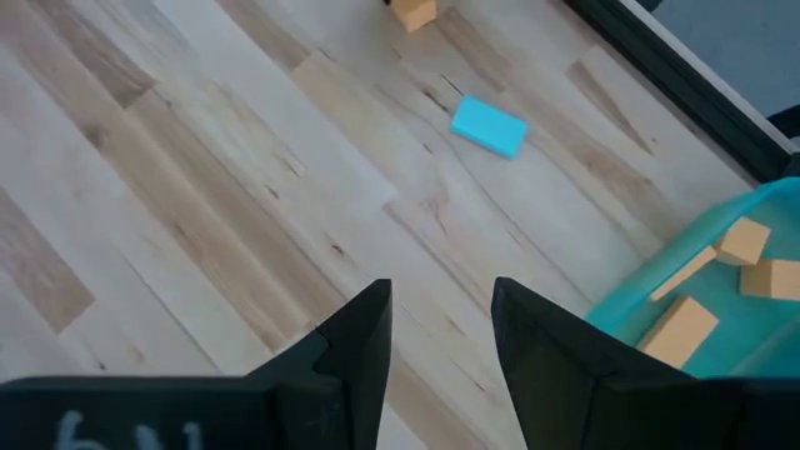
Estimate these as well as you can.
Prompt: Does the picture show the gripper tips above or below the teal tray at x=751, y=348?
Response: Above

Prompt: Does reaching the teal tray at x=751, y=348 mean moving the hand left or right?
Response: right

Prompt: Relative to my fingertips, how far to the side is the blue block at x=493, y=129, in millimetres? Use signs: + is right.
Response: +64

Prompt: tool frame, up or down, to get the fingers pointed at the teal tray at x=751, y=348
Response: down

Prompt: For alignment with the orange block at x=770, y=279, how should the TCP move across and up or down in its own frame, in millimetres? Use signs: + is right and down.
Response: +270, +90

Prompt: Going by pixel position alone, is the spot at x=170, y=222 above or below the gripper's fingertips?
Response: Above

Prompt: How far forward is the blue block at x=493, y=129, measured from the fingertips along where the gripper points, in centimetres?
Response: 25.6

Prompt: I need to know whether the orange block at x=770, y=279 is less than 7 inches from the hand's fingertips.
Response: Nope

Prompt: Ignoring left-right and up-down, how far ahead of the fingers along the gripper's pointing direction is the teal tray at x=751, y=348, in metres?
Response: 0.180

